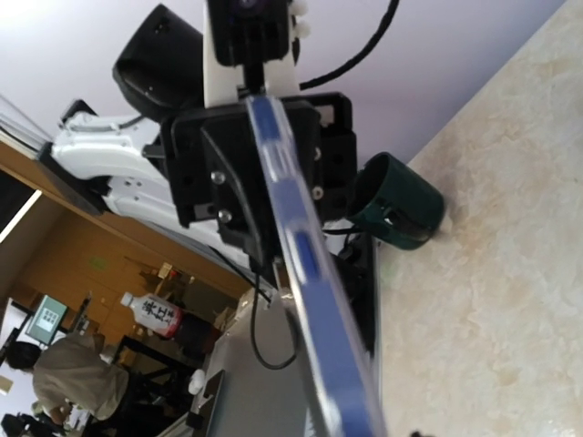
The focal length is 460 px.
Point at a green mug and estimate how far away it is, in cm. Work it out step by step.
Location: (395, 205)
Opposite edges: (373, 236), (416, 174)
Size in pixels = √((416 - 373)² + (236 - 174)²) = 75 px
Physical size ≈ 8.4 cm
Depth = focal length × physical size / size in pixels = 460 × 8.4 / 75 = 51.5 cm
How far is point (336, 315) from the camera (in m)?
0.095
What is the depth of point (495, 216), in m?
0.423
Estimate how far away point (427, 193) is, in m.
0.500
